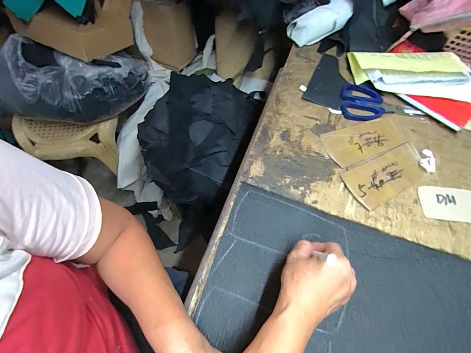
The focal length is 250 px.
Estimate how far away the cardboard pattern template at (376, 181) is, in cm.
41.4
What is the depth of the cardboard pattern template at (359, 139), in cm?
44.4
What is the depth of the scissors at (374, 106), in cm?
47.3
